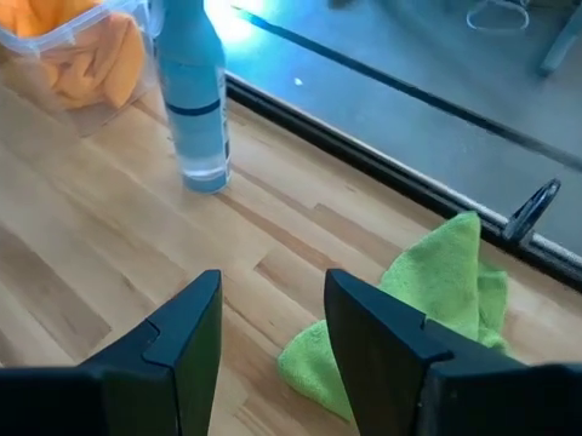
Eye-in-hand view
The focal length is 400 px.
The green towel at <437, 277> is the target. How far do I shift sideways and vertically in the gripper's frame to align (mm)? It's 170 millimeters right and 123 millimeters down in the gripper's frame.
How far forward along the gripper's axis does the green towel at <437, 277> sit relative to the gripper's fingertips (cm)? 22.6 centimeters along the approach axis.
